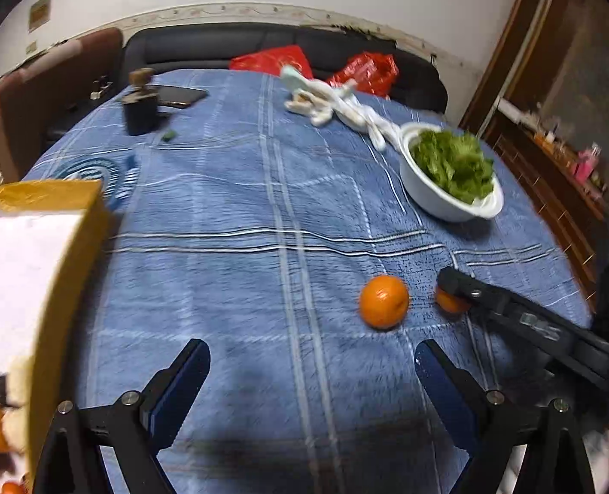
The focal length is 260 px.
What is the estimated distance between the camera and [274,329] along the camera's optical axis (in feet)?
0.54

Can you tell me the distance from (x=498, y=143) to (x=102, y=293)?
5.028 feet

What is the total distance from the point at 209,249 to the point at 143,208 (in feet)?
0.28

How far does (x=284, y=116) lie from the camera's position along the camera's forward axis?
362 millimetres

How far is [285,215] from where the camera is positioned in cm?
22.9

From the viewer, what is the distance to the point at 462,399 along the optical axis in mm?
62

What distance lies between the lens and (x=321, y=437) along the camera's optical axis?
125 mm

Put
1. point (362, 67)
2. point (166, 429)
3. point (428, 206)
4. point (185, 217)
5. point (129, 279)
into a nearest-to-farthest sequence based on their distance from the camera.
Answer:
point (166, 429), point (129, 279), point (185, 217), point (428, 206), point (362, 67)

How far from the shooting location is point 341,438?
0.13 metres

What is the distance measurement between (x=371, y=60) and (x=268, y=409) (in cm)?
113.0

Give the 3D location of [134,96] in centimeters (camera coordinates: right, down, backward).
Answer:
(-23.3, -21.1, -26.2)

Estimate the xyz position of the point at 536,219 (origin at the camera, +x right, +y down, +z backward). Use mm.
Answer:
(419, -60, -339)

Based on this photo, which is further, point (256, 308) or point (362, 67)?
point (362, 67)

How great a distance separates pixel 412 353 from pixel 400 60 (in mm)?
1499

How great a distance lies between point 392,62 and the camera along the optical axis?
2.422ft

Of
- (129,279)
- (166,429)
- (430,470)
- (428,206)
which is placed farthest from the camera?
(428,206)

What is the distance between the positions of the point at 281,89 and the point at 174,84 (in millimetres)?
218

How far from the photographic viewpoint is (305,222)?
0.757 feet

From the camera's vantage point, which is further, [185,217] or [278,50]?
[278,50]

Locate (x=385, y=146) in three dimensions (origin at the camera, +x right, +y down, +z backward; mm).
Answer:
(119, -153, -361)

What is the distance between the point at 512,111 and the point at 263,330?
1394mm

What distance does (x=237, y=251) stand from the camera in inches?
7.79

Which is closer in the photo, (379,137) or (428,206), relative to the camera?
(428,206)
